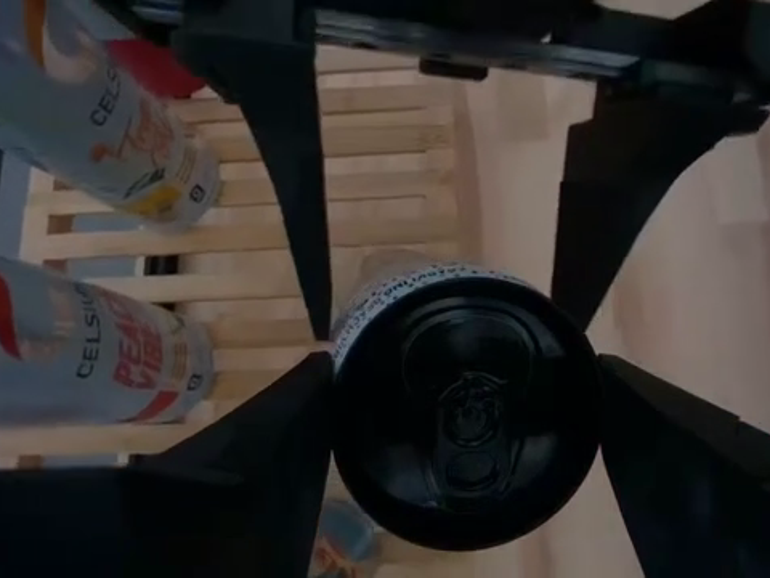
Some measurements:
(1) With depth held fixed, what translation aligns the gripper with the white canned beverage located at <16, 74>?
Solution: 0.142 meters to the left, 0.065 meters up
(2) Work out how far left or right the can located at <466, 443> is from the claw.
Solution: 0.004 meters to the left
(3) How far ahead along the tool axis is the white canned beverage located at <16, 74> from the TCP?
Solution: roughly 0.081 meters
(4) Camera distance of the can located at <466, 443>?
Solution: roughly 0.089 meters
